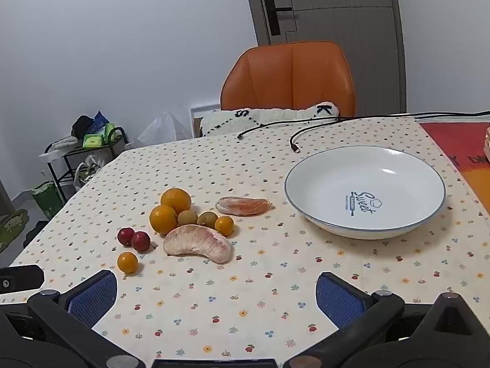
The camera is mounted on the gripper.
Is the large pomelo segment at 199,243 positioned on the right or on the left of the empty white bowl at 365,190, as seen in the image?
left
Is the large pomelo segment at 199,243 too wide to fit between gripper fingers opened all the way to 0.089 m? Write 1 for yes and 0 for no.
0
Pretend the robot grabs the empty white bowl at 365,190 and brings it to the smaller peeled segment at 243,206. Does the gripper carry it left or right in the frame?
left
